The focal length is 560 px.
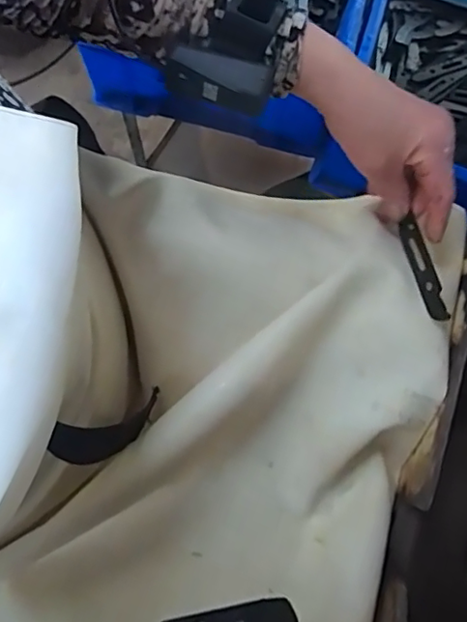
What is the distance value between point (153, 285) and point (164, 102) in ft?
1.057

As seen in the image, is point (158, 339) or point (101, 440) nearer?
point (101, 440)

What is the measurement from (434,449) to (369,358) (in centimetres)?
7.4

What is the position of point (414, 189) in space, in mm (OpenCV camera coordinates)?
(133, -92, 413)

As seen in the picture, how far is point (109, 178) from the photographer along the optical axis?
16.93 inches

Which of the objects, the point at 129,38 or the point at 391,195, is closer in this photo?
the point at 129,38

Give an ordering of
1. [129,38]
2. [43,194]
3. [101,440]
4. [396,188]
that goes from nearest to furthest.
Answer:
[43,194]
[101,440]
[129,38]
[396,188]

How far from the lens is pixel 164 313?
0.418 metres

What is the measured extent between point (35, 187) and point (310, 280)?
0.757 ft

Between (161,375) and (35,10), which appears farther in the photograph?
(161,375)

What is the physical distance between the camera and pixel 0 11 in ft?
1.006

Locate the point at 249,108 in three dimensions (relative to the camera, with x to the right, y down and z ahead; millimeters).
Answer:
(10, -132, 346)

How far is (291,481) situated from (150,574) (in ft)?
0.381

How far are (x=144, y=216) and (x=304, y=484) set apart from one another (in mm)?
231

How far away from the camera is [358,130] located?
366mm

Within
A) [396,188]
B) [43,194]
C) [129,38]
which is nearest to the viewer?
[43,194]

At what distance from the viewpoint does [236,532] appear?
0.428m

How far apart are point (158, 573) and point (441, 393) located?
233 millimetres

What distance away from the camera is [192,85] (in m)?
0.349

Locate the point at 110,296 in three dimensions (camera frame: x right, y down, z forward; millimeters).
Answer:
(-92, -14, 412)

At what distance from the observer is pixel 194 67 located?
0.340m

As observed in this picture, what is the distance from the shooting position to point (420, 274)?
42.2 centimetres

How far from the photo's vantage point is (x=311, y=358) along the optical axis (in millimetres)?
420
